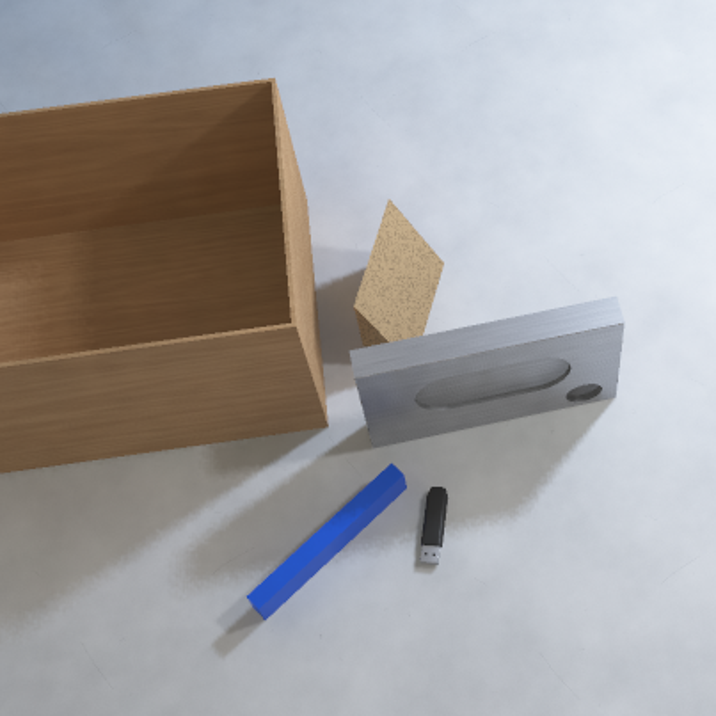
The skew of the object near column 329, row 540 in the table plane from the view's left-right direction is 43°.
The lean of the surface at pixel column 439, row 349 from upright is 90°.
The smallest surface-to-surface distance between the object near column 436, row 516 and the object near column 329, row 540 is 1.6 cm.
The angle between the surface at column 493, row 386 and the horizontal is 89°.
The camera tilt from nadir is 28°.
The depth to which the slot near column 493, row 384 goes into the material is 0.4 cm.
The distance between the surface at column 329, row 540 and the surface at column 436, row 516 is 7.4 cm.
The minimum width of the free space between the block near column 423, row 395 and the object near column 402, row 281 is 3.6 cm.
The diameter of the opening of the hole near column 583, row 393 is 2.6 cm.
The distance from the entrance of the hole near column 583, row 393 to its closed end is 0.5 cm.
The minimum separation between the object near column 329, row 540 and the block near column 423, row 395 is 2.4 cm.
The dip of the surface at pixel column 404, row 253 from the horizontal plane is 65°.
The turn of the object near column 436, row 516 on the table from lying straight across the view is 82°.
